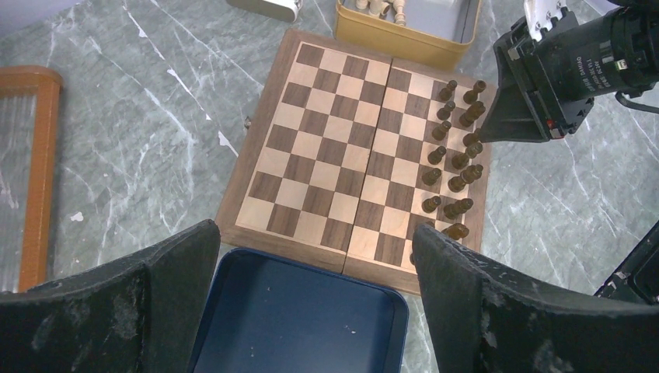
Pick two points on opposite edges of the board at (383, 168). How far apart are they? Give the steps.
Real size ≈ 28.5 cm
Edges: (248, 132), (484, 196)
Size in pixels = √((484 - 248)² + (196 - 132)²) = 245 px
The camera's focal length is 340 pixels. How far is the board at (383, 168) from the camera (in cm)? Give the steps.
Distance from the camera = focal length · real size / size in pixels = 340 · 28.5 / 245 = 39.6 cm
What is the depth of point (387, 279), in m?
0.349
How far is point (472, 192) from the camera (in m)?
0.390
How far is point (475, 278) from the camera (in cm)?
8.6
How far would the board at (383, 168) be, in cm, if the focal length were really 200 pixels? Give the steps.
Distance from the camera = focal length · real size / size in pixels = 200 · 28.5 / 245 = 23.3 cm
